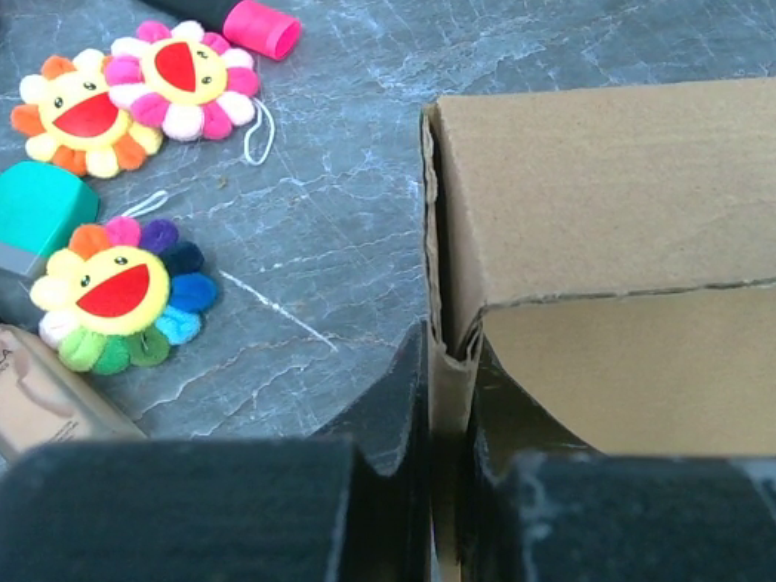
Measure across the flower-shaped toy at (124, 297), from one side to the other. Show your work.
True size ≈ 6.5 cm
Opposite edges: (107, 224), (141, 364)
Size in pixels = sqrt((141 - 107)^2 + (364 - 224)^2) = 144 px
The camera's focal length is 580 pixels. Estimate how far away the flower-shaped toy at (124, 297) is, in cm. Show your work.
Depth = focal length * true size / size in pixels = 580 * 6.5 / 144 = 26.2 cm
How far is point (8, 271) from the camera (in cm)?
24.7
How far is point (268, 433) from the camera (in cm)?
24.5
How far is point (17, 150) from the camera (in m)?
0.289
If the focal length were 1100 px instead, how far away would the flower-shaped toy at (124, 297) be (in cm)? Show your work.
Depth = focal length * true size / size in pixels = 1100 * 6.5 / 144 = 49.7 cm
